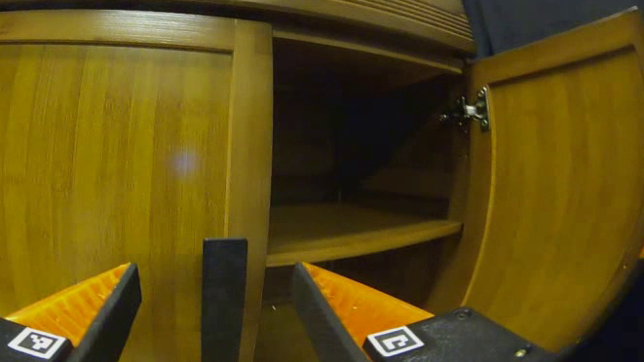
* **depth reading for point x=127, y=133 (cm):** 13
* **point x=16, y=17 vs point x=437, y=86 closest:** point x=16, y=17
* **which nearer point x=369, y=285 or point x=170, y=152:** point x=170, y=152
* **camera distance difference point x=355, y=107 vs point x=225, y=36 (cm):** 43
